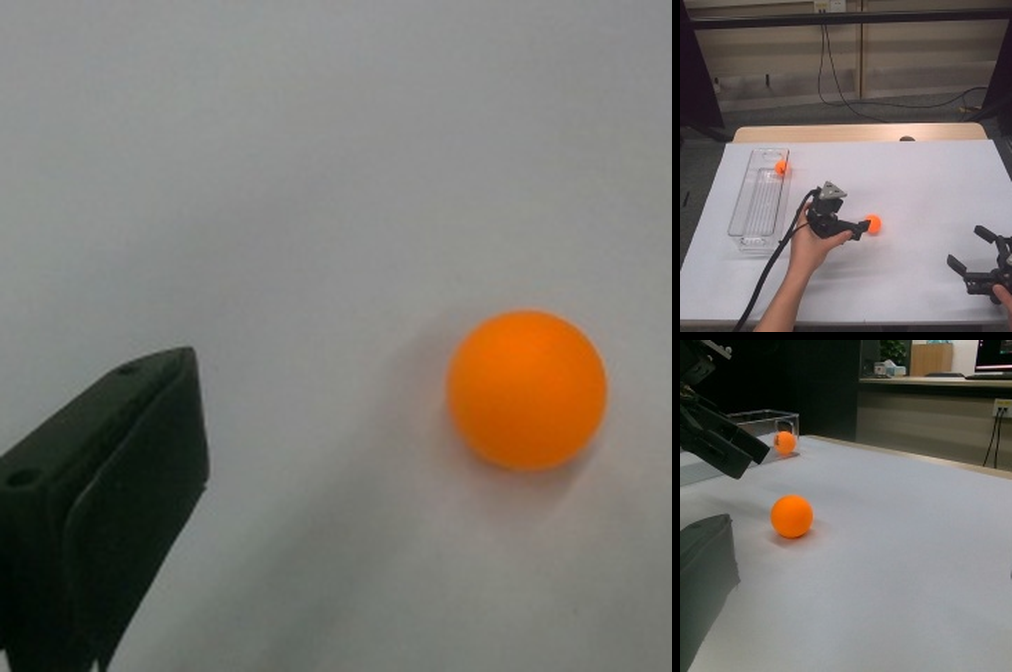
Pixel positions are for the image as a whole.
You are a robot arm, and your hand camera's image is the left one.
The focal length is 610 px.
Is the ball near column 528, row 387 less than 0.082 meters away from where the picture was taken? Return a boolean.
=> False
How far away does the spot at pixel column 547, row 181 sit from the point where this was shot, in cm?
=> Close to 22.1 centimeters.
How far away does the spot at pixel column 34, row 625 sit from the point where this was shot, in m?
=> Maybe 0.063 meters.
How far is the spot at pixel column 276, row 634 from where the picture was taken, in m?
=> Estimated at 0.132 meters.
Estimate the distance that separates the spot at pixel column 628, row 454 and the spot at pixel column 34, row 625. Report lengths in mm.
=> About 147 millimeters, straight-line.
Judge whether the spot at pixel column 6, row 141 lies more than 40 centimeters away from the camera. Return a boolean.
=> False
